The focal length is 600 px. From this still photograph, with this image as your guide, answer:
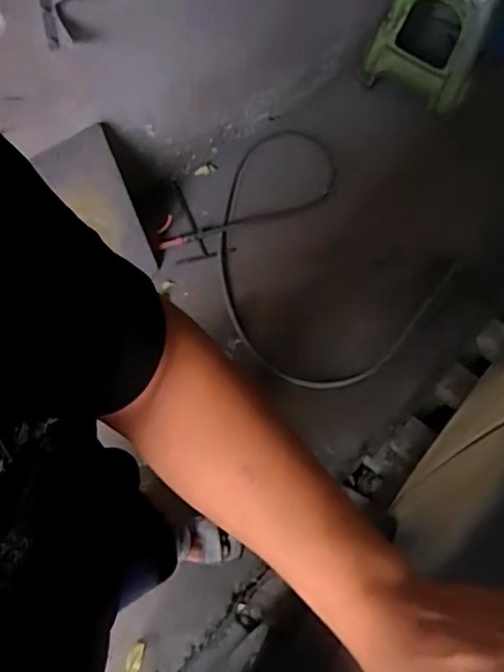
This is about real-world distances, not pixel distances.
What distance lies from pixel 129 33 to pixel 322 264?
843 millimetres

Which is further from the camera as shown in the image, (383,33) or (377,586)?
(383,33)

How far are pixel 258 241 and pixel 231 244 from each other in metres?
0.083

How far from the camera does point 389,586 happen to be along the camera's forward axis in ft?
1.068

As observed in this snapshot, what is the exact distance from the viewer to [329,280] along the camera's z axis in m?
1.712

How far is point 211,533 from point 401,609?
100.1 centimetres

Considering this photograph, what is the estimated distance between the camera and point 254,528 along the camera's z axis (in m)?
0.357

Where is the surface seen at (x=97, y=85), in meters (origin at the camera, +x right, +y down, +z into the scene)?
(-0.316, -0.513, 1.206)

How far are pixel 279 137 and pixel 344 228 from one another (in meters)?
0.361

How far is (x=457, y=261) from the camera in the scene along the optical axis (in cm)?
172.2

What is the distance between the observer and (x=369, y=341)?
64.76 inches

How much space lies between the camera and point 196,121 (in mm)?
1651

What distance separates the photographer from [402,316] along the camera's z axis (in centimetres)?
167.1

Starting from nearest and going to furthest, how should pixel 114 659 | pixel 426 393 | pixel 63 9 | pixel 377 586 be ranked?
pixel 377 586 < pixel 63 9 < pixel 114 659 < pixel 426 393

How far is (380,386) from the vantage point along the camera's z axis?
5.135ft

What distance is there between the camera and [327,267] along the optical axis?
5.688 ft

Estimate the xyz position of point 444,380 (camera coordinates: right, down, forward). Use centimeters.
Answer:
(50.1, 11.5, 156.7)

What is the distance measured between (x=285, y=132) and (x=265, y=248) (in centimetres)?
40.3

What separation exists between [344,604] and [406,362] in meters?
1.335

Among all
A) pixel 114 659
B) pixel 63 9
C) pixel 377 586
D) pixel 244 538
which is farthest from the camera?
pixel 114 659

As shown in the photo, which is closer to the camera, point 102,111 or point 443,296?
point 102,111

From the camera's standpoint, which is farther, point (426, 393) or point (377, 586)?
point (426, 393)

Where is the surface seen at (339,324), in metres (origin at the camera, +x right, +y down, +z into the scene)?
(0.244, -0.033, 1.667)
